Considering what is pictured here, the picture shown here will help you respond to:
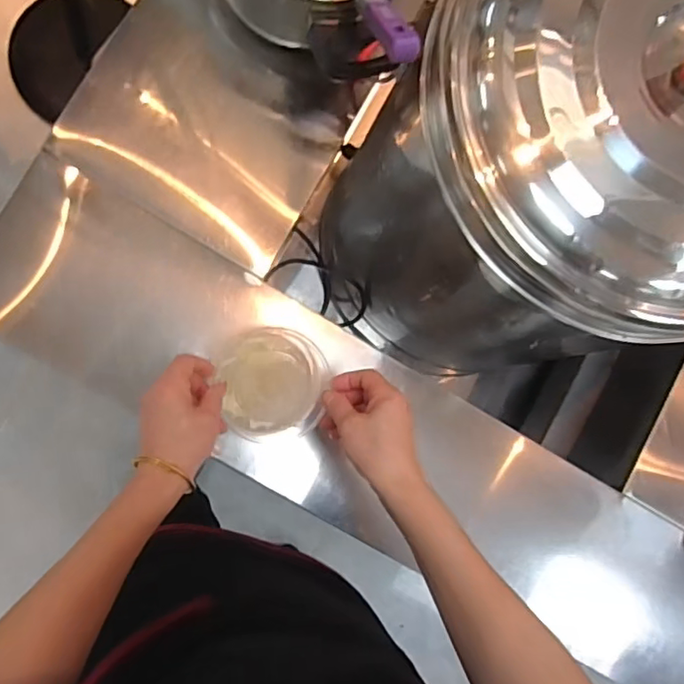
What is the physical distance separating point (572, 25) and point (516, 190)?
13.2 centimetres

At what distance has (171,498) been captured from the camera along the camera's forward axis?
44.1 cm

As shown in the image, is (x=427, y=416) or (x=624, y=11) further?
(x=427, y=416)

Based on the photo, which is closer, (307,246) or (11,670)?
(11,670)

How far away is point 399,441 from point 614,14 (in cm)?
38.6

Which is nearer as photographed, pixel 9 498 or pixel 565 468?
pixel 565 468

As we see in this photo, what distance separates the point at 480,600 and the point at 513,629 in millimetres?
28

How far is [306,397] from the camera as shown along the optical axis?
0.59 metres

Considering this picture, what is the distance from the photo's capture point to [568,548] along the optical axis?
706mm

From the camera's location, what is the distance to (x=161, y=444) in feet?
1.52

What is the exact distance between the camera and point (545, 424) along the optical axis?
0.93 m

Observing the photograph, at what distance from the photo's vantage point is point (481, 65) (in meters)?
0.52

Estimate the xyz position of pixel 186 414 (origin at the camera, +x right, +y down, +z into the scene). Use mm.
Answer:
(-134, 64, 469)

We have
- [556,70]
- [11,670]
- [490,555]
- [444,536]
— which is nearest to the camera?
[11,670]

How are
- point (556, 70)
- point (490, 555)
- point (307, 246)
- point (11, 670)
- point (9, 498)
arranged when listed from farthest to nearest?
point (9, 498)
point (307, 246)
point (490, 555)
point (556, 70)
point (11, 670)

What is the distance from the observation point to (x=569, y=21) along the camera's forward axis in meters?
0.52

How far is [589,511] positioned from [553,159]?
1.393ft

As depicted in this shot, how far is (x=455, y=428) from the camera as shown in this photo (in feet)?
2.31

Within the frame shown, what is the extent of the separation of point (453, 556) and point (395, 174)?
0.42 meters

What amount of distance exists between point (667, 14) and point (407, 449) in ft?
1.34

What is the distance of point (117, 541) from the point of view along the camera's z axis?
1.299 feet

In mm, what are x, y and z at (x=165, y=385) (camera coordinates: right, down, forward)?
(-156, 41, 481)

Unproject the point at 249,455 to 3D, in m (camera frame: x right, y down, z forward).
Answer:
(-0.192, 0.234, 1.122)
